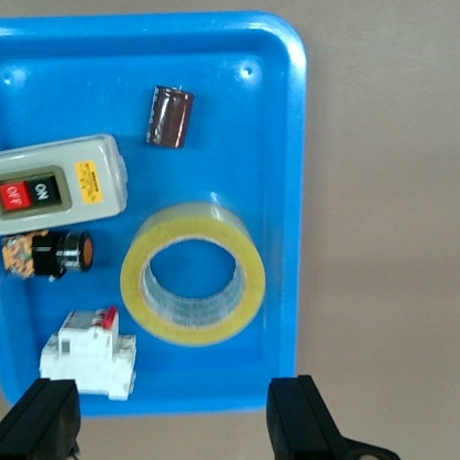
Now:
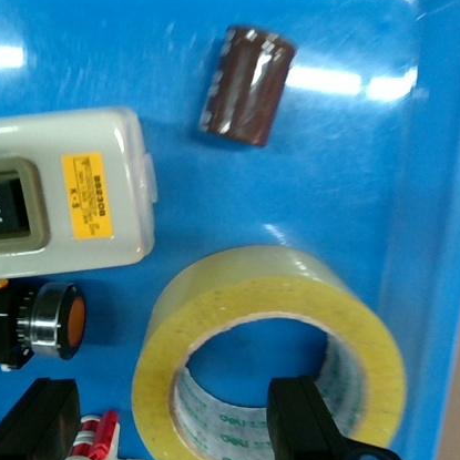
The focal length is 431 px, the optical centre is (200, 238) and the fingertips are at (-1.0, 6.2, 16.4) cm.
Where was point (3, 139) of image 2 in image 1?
[45, 156]
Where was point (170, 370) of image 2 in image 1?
[139, 269]
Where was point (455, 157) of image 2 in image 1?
[285, 147]
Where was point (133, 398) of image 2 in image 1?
[121, 287]
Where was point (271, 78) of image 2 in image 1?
[179, 114]
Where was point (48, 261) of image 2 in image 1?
[71, 216]
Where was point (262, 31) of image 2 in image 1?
[172, 90]
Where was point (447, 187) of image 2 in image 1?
[283, 164]
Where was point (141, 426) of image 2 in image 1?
[127, 302]
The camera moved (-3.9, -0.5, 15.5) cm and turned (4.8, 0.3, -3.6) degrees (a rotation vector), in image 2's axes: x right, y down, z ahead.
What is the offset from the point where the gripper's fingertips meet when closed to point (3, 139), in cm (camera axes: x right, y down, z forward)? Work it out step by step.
In image 1: (45, 156)
Lens distortion: small
Without the rotation = (45, 156) rotated by (-4.8, -0.3, 3.6) degrees = (49, 183)
Disparity in x = 49 - 3 = 46 px
Pixels from centre = 49 - 200 = -151 px
Depth = (focal length × move right - pixels from centre × move ahead) / disparity = (431 × (-3.9) - (-151) × 15.5) / 46 = (-1680.9 - (-2340.5)) / 46 = 659.6 / 46 = 14.3 cm
Right of the camera = (x - centre x) × depth / focal length = (3 - 200) × 14.3 / 431 = -6.5 cm
Down from the camera = (y - centre y) × depth / focal length = (139 - 238) × 14.3 / 431 = -3.3 cm
From the fingertips = (right, down, depth) - fingertips = (-6.5, -3.3, 14.3) - (-1.0, 6.2, 16.4) = (-5.5, -9.5, -2.1) cm
Between the fingers? no
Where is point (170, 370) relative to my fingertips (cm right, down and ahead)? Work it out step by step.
In image 1: (139, 269)
Lens distortion: small
Without the rotation = (139, 269) rotated by (-4.8, -0.3, 3.6) degrees = (133, 302)
Disparity in y = 302 - 370 = -68 px
Pixels from centre = 302 - 238 = 64 px
Depth = (focal length × move down - pixels from centre × move ahead) / disparity = (431 × (-0.5) - 64 × 15.5) / (-68) = (-215.5 - 992) / (-68) = -1207.5 / (-68) = 17.8 cm
Right of the camera = (x - centre x) × depth / focal length = (170 - 200) × 17.8 / 431 = -1.2 cm
Down from the camera = (y - centre y) × depth / focal length = (370 - 238) × 17.8 / 431 = 5.5 cm
From the fingertips = (right, down, depth) - fingertips = (-1.2, 5.5, 17.8) - (-1.0, 6.2, 16.4) = (-0.2, -0.7, 1.4) cm
Between the fingers? maybe
